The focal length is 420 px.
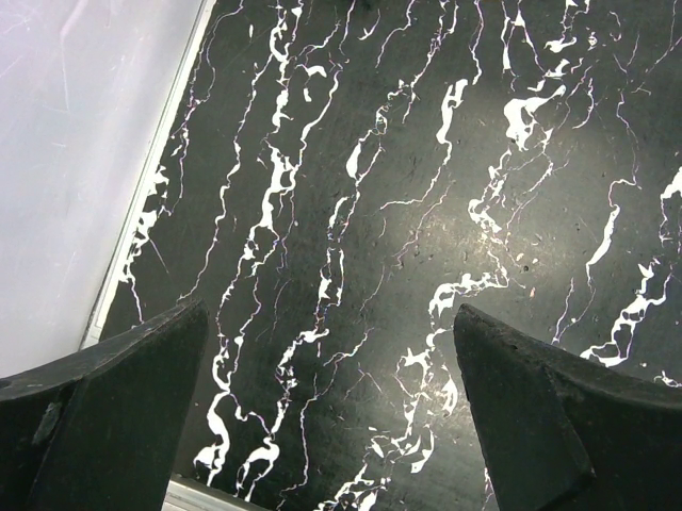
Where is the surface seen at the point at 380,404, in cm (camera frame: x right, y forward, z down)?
(3.7, 32.2, 11.3)

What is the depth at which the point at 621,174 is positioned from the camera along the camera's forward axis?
31.0 centimetres

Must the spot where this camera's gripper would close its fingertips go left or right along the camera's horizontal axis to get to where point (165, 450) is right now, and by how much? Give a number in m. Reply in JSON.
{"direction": "left", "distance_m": 0.045}

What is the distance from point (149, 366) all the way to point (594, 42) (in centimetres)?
37.2

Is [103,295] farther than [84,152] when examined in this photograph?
Yes

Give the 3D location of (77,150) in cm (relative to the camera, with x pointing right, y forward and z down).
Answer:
(-18.1, 29.2, -7.6)

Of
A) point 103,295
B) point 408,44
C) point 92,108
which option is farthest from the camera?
point 103,295

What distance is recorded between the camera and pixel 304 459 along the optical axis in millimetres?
326

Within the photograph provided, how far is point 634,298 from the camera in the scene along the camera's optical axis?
30.9 centimetres

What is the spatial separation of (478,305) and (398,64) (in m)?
0.195

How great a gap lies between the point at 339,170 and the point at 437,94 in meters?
0.095

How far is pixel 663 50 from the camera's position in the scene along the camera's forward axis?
0.308 m

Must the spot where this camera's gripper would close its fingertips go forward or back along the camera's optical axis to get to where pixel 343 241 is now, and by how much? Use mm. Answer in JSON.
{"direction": "forward", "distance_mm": 175}

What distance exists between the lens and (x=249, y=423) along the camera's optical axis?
1.080 ft

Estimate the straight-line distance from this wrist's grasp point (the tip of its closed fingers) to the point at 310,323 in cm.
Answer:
18.0

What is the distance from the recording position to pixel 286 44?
0.327m

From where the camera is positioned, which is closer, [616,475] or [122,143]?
[616,475]

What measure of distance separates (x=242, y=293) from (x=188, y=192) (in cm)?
9.2

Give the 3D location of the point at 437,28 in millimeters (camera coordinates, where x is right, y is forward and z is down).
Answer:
(80, 319, -178)

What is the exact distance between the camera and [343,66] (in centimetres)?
32.4

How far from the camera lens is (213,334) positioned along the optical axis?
33.1cm

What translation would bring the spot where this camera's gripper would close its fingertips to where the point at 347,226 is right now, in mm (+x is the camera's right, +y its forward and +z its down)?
(13, 175, -44)

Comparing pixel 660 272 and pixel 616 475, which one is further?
pixel 660 272

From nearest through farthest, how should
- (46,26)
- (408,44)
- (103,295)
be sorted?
1. (46,26)
2. (408,44)
3. (103,295)

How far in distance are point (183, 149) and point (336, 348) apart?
199 millimetres

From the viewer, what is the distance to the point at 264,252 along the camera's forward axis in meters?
0.328

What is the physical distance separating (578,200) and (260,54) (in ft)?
0.886
